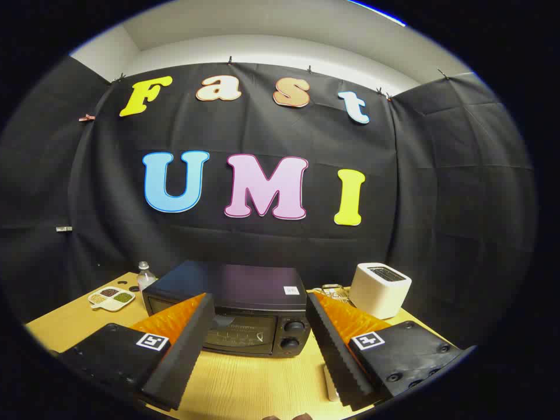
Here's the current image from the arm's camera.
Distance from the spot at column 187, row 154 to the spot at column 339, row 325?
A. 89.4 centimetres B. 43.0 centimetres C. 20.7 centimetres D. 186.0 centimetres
A. 89.4 centimetres
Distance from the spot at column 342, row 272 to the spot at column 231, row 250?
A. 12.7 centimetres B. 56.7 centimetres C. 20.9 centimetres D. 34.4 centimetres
B. 56.7 centimetres
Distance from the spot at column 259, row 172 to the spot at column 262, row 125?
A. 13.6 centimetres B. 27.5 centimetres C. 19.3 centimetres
B. 27.5 centimetres
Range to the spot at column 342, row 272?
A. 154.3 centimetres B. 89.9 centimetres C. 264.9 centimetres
B. 89.9 centimetres
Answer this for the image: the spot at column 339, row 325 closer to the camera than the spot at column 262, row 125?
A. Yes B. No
A. Yes
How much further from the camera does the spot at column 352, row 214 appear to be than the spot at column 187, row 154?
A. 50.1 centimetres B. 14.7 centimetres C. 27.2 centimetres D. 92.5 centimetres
B. 14.7 centimetres
